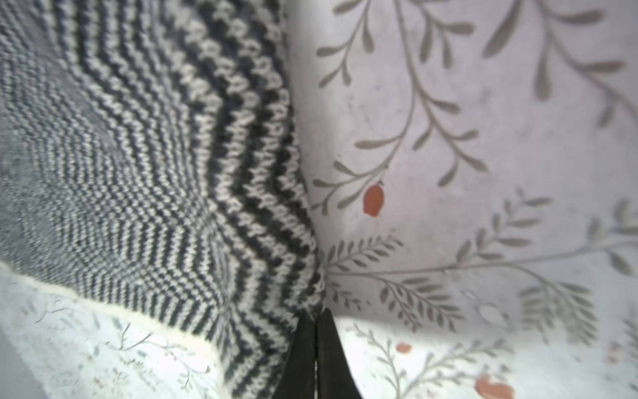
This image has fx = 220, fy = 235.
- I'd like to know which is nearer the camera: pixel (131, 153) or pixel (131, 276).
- Closer: pixel (131, 153)
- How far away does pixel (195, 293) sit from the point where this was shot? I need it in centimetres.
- It's roughly 13.0 cm from the lens.
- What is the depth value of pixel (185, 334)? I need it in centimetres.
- About 15.5 cm.
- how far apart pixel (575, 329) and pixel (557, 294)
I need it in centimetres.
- That's roughly 1.2 cm.
